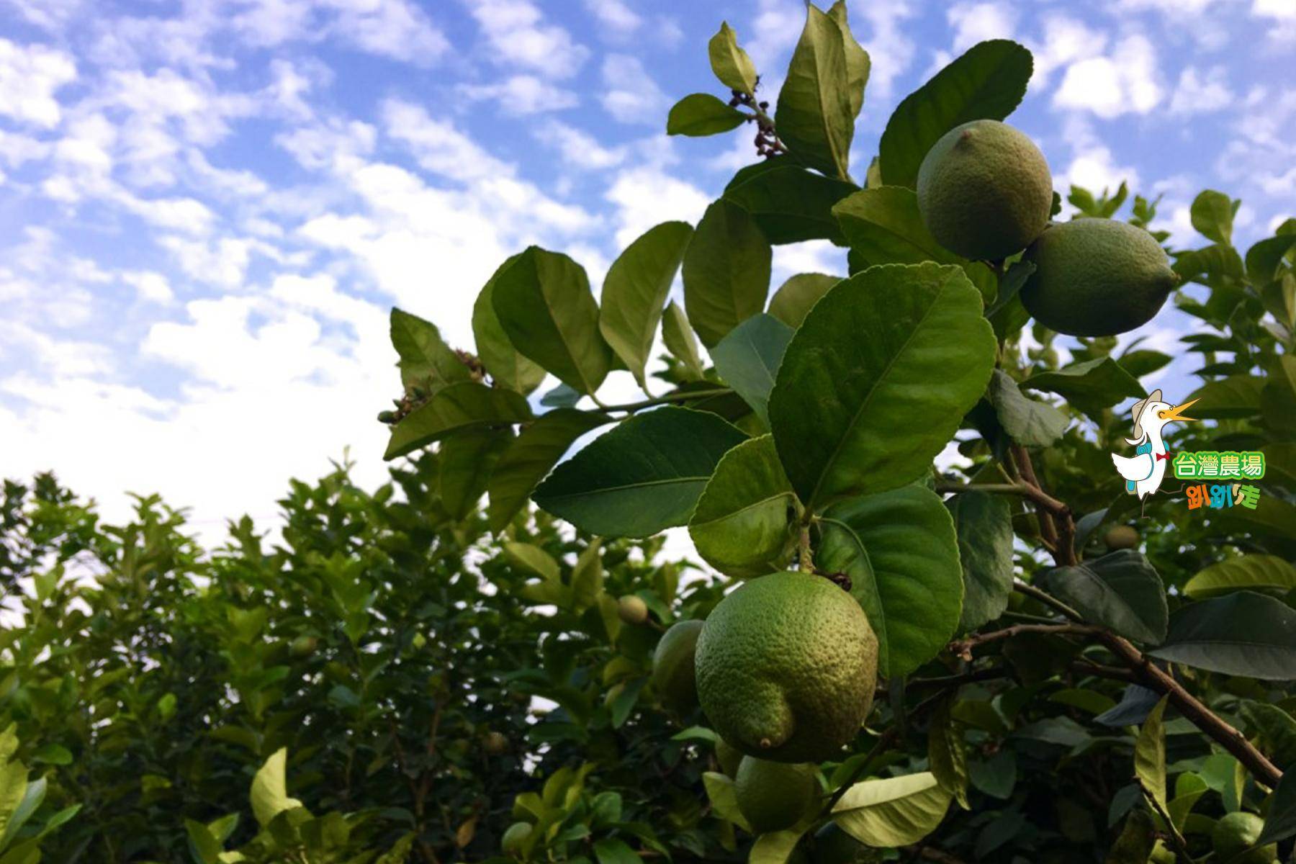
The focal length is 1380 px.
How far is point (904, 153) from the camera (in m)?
0.721
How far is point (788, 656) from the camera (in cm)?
46.2
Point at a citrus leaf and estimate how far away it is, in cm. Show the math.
Location: (879, 380)
Opposite edges: (796, 489), (962, 271)
Size in the image = sqrt((962 - 796)^2 + (489 - 271)^2) = 274 px
True size ≈ 9.6 cm
Depth = focal length * true size / size in the image = 1380 * 9.6 / 274 = 48.4 cm
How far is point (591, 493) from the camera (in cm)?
57.8
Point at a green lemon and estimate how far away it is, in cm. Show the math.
Location: (787, 667)
Opposite edges: (782, 760), (793, 573)
Size in the image = sqrt((793 - 782)^2 + (760 - 573)^2) = 187 px
True size ≈ 6.4 cm
Depth = focal length * true size / size in the image = 1380 * 6.4 / 187 = 47.2 cm
